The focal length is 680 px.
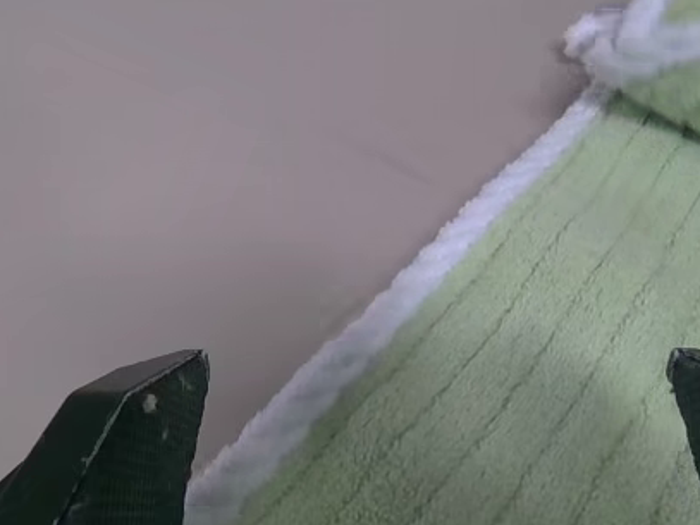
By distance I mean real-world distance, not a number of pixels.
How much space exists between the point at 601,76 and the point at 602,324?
0.314 feet

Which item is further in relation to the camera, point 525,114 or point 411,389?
point 525,114

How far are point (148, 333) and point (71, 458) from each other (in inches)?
4.04

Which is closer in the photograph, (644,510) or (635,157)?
(644,510)

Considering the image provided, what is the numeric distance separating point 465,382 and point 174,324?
0.07 m

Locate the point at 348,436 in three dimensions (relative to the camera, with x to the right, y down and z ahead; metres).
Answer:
(0.000, 0.035, 0.136)

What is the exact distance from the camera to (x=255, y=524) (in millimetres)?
124

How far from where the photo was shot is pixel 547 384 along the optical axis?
5.62 inches

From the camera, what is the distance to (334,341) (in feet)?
0.50

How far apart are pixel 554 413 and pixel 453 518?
0.105ft

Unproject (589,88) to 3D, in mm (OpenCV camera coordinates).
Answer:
(78, -56, 222)

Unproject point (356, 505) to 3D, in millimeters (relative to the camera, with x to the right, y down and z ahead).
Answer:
(1, 46, 125)

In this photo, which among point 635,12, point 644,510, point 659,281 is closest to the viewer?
point 644,510

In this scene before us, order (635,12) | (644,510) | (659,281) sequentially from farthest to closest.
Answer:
(635,12) → (659,281) → (644,510)

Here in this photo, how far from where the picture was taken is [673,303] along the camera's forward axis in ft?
0.52

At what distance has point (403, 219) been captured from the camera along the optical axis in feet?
0.62

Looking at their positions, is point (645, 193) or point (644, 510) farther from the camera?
point (645, 193)

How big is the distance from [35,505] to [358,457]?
80 mm

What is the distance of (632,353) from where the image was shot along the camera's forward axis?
0.15 meters

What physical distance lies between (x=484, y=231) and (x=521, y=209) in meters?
0.01

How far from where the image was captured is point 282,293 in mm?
173

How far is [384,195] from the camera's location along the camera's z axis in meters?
0.20

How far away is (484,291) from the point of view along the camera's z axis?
162mm
